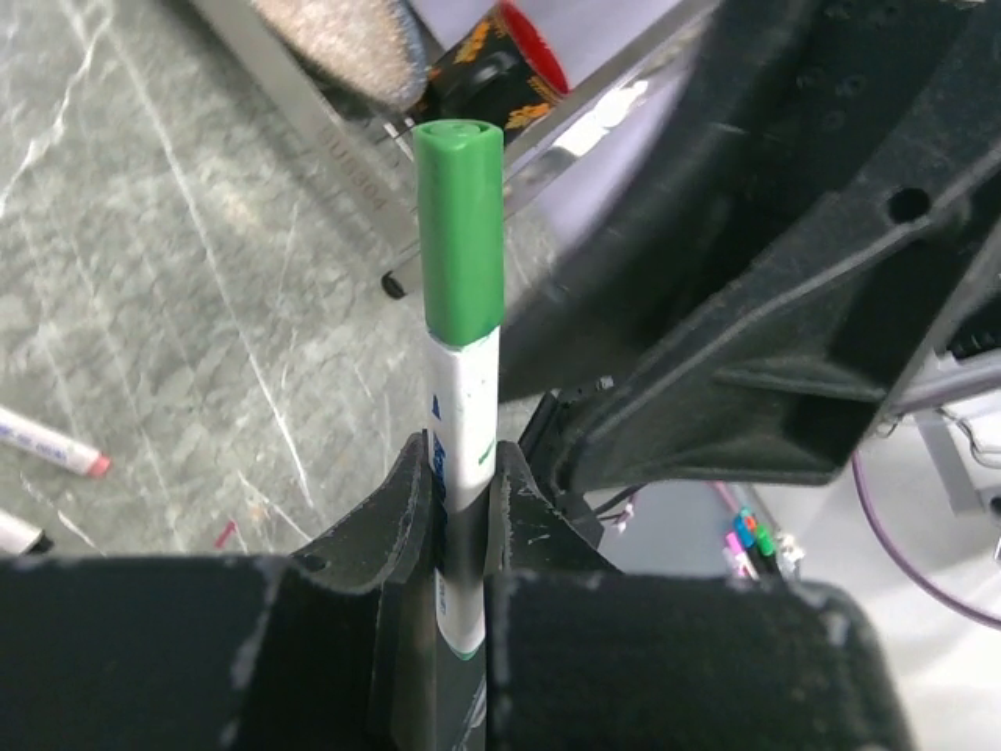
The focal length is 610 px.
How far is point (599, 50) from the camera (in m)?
0.68
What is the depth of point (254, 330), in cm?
38.4
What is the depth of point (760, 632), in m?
0.03
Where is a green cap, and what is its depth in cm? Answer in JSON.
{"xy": [457, 152], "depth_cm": 7.8}
